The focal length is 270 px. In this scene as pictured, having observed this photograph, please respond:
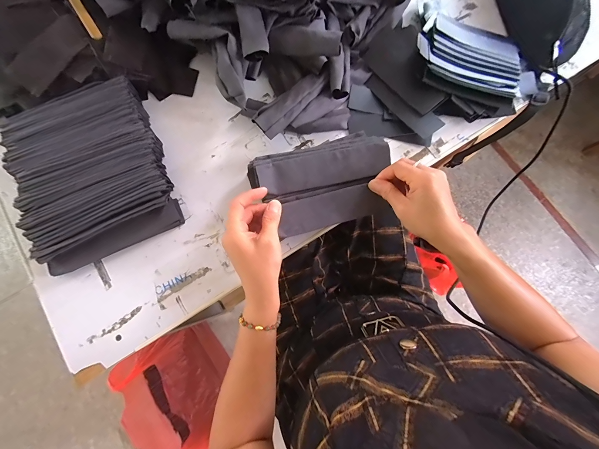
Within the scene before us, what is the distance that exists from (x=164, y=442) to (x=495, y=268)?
995mm

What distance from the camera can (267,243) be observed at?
316mm

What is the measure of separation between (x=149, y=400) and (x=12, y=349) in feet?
2.525

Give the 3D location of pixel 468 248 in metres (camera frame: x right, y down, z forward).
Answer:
(0.203, 0.029, 0.321)

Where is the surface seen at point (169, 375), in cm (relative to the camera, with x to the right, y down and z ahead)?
(-38.8, 45.2, 81.2)

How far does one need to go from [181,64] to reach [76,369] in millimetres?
488

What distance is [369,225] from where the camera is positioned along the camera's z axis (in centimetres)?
54.2

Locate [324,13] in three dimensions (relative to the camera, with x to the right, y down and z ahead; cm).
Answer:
(4.2, -35.4, 45.0)

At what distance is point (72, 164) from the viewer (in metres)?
0.387

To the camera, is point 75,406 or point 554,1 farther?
point 75,406

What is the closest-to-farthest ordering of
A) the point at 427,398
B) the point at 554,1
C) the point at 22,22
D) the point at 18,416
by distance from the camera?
the point at 427,398 < the point at 22,22 < the point at 554,1 < the point at 18,416

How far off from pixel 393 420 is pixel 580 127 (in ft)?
6.194

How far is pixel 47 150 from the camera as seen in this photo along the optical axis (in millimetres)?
393

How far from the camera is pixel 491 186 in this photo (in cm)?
123.5

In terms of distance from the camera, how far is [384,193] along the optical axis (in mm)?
362

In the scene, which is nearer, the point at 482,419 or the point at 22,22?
the point at 482,419

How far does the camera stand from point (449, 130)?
17.73 inches

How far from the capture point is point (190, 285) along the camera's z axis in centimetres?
39.3

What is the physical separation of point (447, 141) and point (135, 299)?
54.7 cm

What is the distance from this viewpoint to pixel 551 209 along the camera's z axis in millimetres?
1225

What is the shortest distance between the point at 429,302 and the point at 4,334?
5.308ft

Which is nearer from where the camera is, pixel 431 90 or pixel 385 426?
pixel 385 426

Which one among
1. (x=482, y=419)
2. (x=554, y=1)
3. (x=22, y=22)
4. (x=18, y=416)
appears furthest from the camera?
(x=18, y=416)
